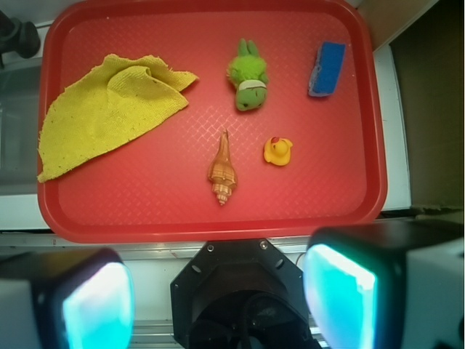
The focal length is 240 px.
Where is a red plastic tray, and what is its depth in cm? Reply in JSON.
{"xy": [145, 211], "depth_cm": 28.1}
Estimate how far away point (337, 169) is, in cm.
29.0
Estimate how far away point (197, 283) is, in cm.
24.6
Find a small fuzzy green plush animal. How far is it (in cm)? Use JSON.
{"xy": [248, 75], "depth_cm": 26.0}
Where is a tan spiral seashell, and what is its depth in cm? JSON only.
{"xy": [221, 173], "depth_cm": 26.0}
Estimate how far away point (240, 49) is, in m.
0.268
